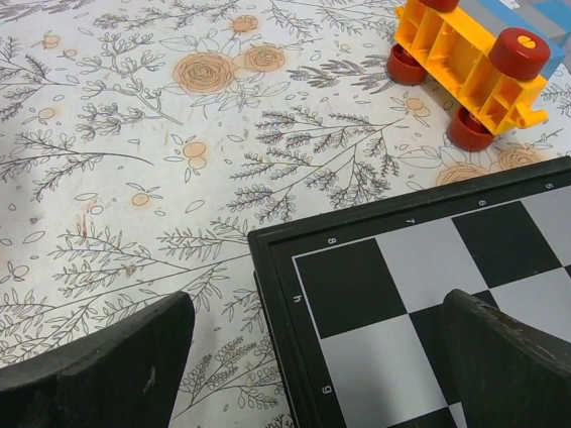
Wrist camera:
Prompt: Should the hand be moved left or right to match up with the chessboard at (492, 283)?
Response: right

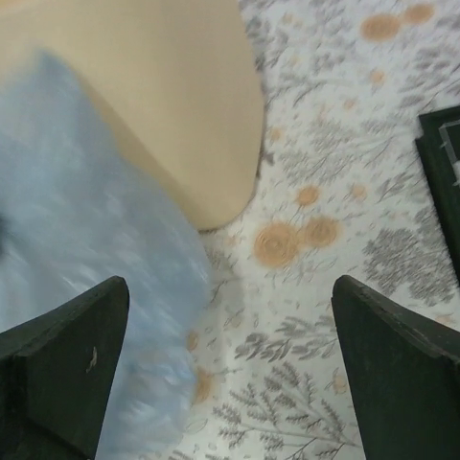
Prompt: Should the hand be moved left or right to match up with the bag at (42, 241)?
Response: left

